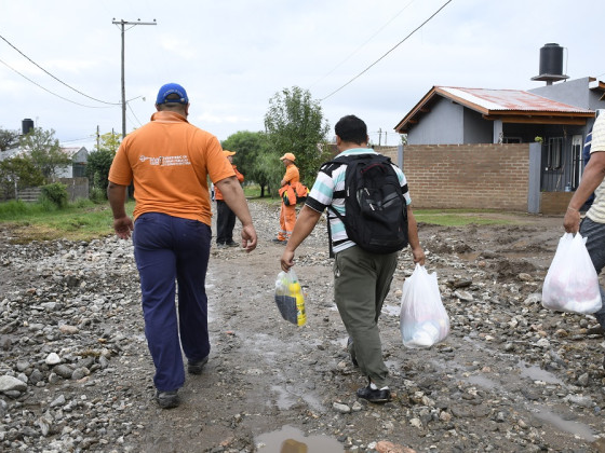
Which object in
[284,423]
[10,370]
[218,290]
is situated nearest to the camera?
[284,423]

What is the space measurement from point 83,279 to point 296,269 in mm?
2878

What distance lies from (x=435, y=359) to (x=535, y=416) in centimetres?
116

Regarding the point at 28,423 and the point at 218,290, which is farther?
the point at 218,290

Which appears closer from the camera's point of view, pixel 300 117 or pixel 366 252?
pixel 366 252

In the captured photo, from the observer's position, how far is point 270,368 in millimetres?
4573

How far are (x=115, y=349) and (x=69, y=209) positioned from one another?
20051 millimetres

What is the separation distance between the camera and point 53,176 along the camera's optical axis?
39.8 metres

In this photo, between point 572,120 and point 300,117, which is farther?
point 300,117

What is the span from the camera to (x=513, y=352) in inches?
190

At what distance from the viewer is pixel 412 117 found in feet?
82.7

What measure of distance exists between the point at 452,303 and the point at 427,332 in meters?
2.76

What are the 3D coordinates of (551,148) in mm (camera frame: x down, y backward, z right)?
(-2754, -20795, 8746)

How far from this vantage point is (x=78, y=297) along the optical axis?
7.24 m

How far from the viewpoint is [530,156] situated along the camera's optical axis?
17468 millimetres

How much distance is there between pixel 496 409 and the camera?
370 cm

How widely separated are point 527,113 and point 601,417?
1702cm

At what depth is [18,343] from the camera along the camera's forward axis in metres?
5.30

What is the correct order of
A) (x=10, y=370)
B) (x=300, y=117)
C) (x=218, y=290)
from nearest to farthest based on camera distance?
(x=10, y=370) < (x=218, y=290) < (x=300, y=117)

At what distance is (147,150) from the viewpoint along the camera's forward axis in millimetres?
3891

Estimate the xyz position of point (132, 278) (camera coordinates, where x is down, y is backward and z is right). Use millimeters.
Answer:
(715, -8453, -2314)

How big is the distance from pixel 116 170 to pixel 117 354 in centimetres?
171

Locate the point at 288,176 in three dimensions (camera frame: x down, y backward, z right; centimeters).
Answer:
(-94, -1142, -25)
